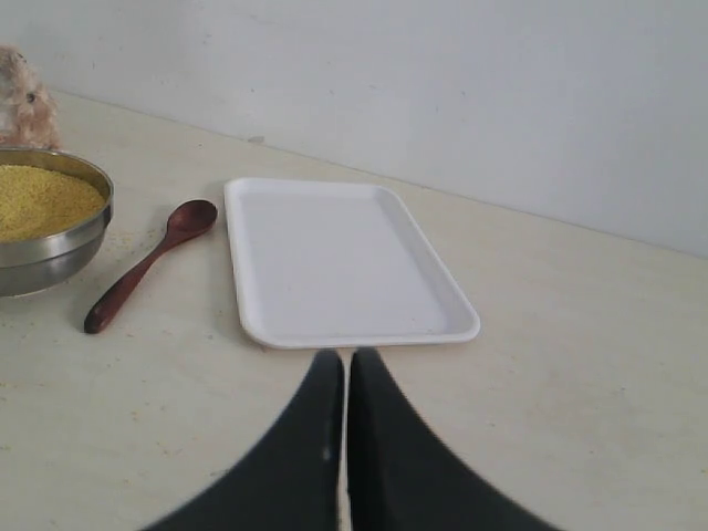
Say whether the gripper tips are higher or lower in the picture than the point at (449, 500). Higher.
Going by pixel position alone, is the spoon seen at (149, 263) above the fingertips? Yep.
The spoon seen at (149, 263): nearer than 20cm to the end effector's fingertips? Nope.
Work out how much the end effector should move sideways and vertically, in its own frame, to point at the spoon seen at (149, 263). 15.6cm to the left; 9.6cm down.
